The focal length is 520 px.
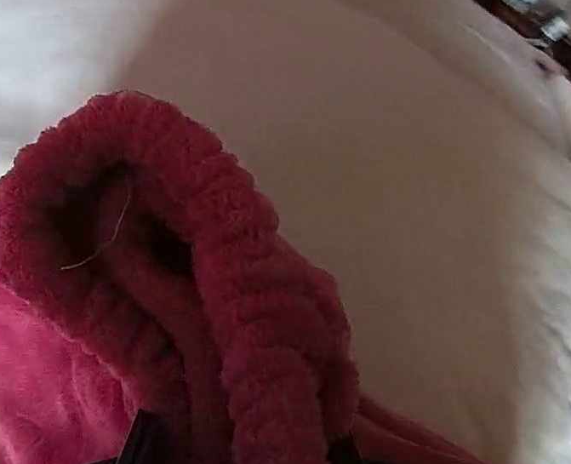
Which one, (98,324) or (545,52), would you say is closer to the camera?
(98,324)

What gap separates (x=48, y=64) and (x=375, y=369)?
36.3 cm

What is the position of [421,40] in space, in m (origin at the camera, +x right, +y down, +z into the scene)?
(0.313, -0.440, 1.119)

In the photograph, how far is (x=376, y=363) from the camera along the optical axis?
41.3cm

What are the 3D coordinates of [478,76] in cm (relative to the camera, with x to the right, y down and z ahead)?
(47.9, -39.1, 120.3)

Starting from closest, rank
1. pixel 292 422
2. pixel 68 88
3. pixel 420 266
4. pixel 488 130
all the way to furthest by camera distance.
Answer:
pixel 292 422 < pixel 68 88 < pixel 420 266 < pixel 488 130

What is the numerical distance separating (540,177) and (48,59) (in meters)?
0.653

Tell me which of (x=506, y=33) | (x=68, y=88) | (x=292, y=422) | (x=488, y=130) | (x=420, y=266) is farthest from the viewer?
(x=506, y=33)

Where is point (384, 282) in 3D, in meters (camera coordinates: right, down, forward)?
(0.087, 0.043, 0.456)

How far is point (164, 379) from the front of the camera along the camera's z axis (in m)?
0.095

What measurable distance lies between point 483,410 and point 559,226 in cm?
35.9

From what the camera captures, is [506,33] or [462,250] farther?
[506,33]

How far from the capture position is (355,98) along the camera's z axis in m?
0.537

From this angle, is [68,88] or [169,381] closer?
[169,381]

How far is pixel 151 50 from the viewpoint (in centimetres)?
42.9

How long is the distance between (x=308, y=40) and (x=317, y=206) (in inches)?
7.90

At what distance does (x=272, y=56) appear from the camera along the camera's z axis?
0.496 meters

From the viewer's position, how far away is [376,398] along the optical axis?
1.298 ft

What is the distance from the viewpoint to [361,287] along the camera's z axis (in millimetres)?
440

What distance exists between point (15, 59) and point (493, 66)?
4.156 feet

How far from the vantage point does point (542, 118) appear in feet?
4.362

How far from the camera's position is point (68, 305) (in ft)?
0.309

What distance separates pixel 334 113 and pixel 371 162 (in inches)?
2.36
